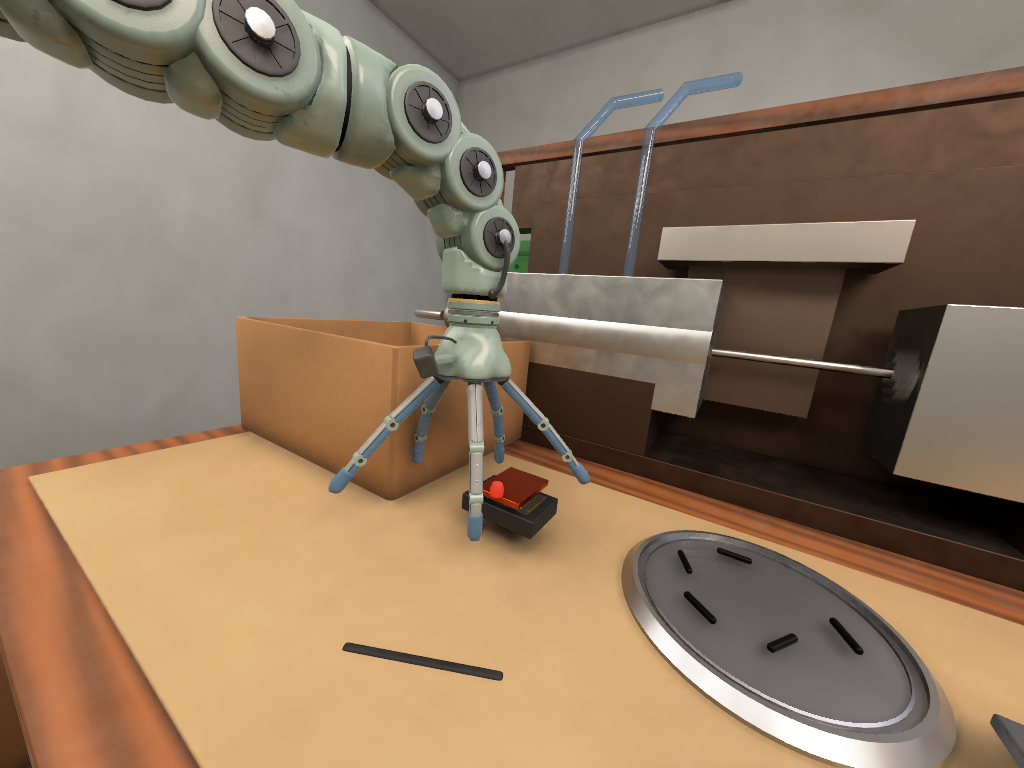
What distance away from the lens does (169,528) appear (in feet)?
1.335

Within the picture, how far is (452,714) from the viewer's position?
24.9cm

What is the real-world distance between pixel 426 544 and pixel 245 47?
445mm

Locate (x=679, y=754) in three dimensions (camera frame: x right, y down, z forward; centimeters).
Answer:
(11.0, 24.4, 23.8)

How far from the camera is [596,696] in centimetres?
27.0

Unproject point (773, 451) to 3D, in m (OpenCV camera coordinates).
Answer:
(0.528, 0.136, 0.732)

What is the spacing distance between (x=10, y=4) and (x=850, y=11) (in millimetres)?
2827

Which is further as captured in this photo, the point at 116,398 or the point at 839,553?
the point at 116,398

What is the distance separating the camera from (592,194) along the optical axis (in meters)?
0.876

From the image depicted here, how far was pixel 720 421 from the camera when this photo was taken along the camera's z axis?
775 mm

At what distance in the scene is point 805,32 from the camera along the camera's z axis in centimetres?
177.6

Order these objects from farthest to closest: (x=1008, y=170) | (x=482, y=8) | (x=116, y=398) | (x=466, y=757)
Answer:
(x=482, y=8) > (x=116, y=398) > (x=1008, y=170) > (x=466, y=757)

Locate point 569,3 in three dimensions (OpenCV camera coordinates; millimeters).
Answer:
(320, -2119, 2019)

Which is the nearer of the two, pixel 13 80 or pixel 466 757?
pixel 466 757

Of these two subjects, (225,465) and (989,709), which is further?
(225,465)

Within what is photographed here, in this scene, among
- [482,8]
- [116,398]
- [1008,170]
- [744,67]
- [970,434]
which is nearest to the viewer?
[970,434]

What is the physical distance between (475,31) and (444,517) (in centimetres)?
301.2

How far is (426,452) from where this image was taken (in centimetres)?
54.6

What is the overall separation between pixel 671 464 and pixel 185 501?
0.723 metres

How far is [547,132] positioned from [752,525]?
109.06 inches

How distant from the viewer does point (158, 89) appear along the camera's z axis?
242 mm

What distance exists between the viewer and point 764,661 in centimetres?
30.3

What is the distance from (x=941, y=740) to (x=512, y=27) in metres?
3.154
